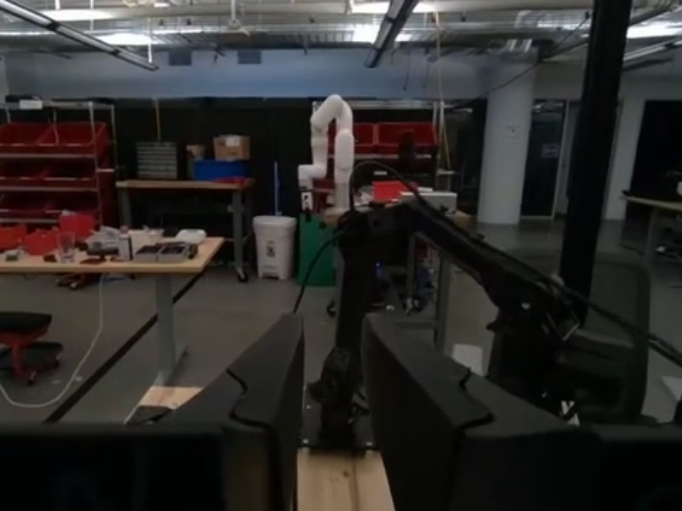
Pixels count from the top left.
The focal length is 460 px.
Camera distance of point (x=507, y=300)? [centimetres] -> 57.0 centimetres.
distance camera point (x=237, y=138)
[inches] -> 200.8 inches.
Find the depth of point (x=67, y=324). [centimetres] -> 351.4 centimetres.
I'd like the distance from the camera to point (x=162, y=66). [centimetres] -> 545.7 centimetres.
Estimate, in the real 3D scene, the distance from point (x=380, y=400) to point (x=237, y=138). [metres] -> 5.319 metres.
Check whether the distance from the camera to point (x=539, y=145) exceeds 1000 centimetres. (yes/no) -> No.
